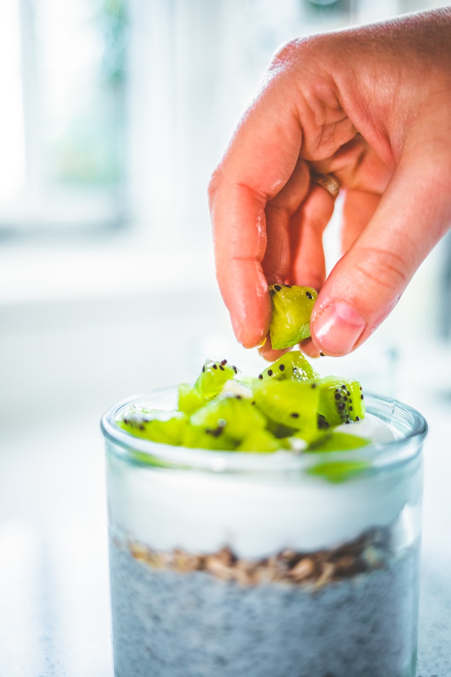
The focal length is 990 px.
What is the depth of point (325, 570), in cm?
24.8
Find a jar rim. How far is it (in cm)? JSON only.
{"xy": [277, 460], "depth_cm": 23.7}
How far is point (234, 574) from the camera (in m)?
0.247
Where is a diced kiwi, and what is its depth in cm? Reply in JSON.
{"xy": [229, 417], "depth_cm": 25.8}
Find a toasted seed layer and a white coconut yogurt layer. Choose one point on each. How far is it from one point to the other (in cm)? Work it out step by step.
Toasted seed layer: pixel (278, 563), depth ≈ 24.6 cm
White coconut yogurt layer: pixel (256, 506), depth ≈ 24.3 cm
Offset across the image ≈ 1.6 cm
Depth offset = 24.6 - 24.3 = 0.3 cm
Distance = sqrt(offset across the image^2 + depth offset^2) = sqrt(1.6^2 + 0.3^2) = 1.6 cm
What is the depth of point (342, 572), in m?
0.250
